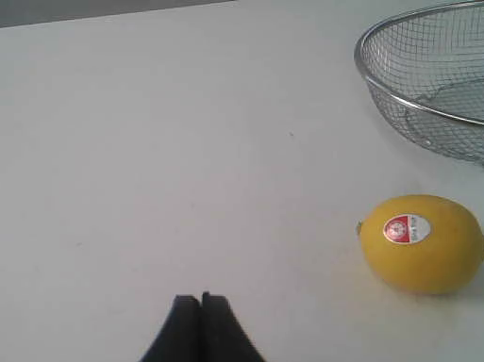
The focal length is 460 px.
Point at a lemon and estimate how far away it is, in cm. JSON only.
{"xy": [425, 242], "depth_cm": 24.1}
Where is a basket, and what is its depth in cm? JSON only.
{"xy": [426, 61], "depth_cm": 44.3}
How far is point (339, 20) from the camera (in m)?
0.595
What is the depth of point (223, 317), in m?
0.103
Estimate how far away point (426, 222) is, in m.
0.244
